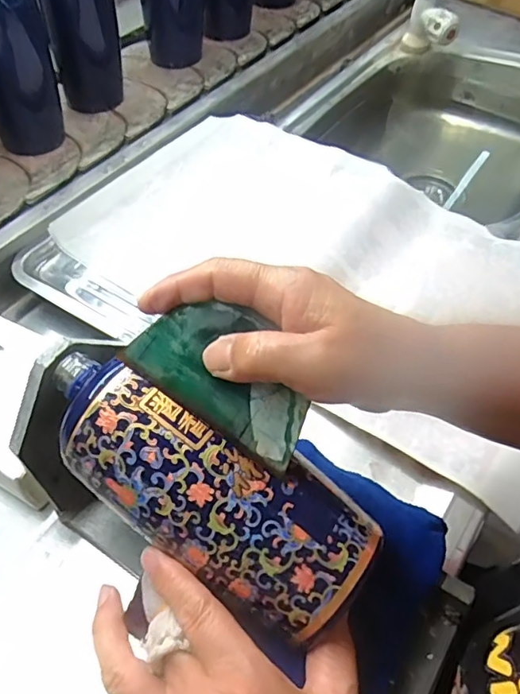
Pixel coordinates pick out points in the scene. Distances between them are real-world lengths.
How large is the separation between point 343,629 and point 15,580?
0.226m

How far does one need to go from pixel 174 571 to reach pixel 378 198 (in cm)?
44.5

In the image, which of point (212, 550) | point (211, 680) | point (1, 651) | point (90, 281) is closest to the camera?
point (211, 680)

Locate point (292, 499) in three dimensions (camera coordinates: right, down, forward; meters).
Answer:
(0.015, 0.072, 0.250)

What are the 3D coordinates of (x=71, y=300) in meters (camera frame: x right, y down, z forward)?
(-0.171, -0.041, 0.480)

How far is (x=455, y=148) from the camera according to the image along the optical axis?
0.828 metres

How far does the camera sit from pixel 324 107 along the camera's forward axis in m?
0.764

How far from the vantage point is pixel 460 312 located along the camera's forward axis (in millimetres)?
505

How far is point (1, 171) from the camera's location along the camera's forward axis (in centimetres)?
61.0

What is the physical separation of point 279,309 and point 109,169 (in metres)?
0.434

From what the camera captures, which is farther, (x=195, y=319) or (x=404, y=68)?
(x=404, y=68)

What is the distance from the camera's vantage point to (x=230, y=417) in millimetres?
255

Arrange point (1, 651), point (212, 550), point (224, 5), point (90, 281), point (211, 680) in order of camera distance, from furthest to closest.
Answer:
point (224, 5) → point (90, 281) → point (1, 651) → point (212, 550) → point (211, 680)

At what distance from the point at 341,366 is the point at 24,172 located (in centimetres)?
52.8

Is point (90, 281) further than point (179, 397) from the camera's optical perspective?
Yes

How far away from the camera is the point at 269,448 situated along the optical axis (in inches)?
9.91

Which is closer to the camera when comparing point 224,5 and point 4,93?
point 4,93

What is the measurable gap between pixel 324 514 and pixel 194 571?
68 mm

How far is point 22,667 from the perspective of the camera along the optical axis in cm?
30.9

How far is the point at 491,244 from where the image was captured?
54.8cm

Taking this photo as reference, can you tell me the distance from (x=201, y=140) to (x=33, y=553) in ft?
1.609

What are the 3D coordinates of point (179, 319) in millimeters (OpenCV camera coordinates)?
(-40, -13, 264)

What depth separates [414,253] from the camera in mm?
544
